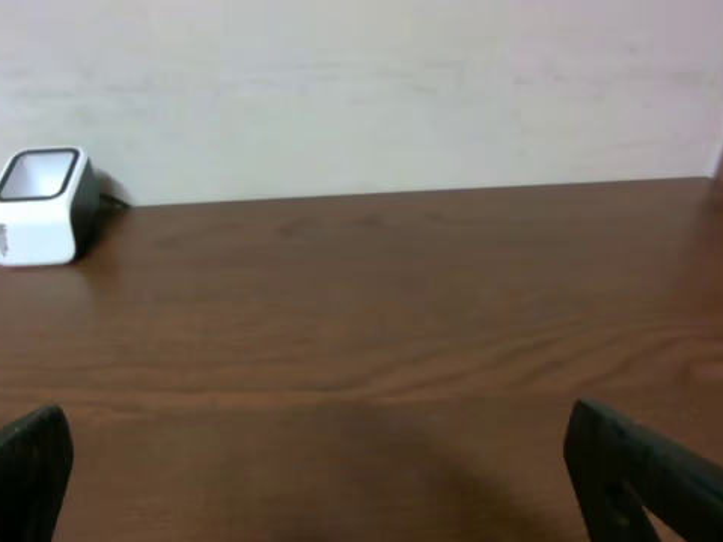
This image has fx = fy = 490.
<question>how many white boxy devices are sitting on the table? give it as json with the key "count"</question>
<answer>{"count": 1}</answer>
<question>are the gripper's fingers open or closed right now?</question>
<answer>open, fingers wide apart</answer>
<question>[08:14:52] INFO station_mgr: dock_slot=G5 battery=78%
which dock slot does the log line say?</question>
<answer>G5</answer>
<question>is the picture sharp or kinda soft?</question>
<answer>a bit soft and blurry</answer>
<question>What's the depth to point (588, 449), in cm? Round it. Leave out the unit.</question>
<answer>9</answer>
